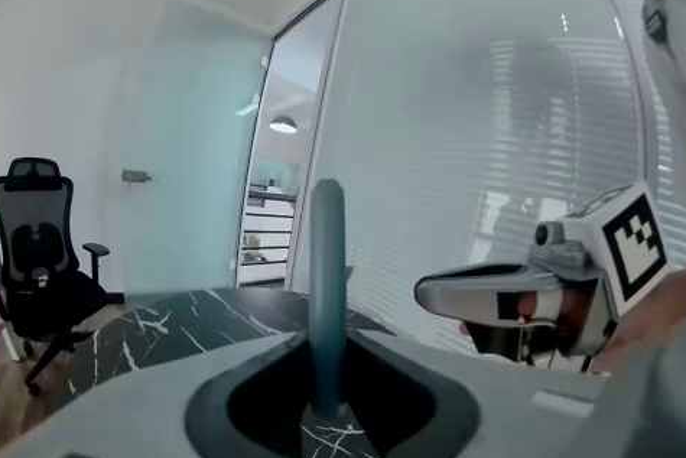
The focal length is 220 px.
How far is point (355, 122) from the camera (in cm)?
79.0
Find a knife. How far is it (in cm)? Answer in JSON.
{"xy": [325, 268], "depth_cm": 9.5}
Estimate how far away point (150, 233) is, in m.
1.309
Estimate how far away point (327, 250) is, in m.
0.096
